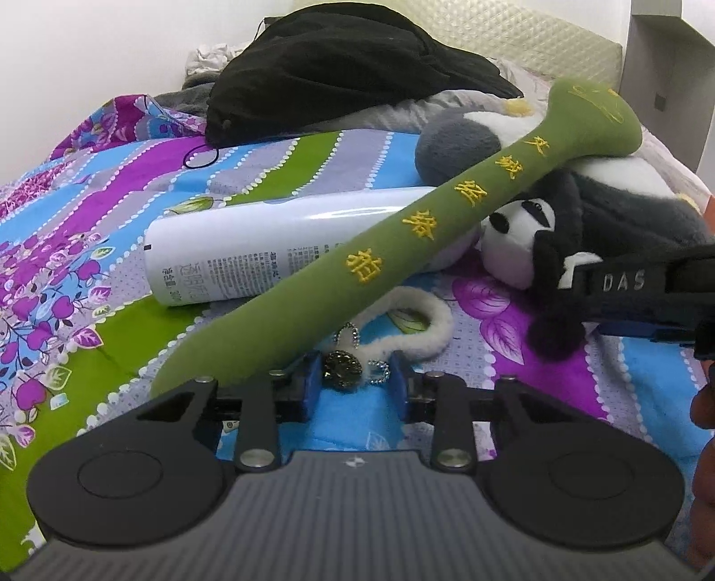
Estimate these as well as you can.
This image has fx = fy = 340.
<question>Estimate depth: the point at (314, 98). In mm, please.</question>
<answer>391 mm.</answer>
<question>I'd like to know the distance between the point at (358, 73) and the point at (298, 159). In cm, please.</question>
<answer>15 cm.</answer>
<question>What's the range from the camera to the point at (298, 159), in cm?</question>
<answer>36 cm.</answer>
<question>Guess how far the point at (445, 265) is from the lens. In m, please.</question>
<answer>0.22 m.</answer>
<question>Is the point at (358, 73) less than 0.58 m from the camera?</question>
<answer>Yes.</answer>
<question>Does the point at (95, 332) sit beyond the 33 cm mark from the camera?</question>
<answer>No.</answer>
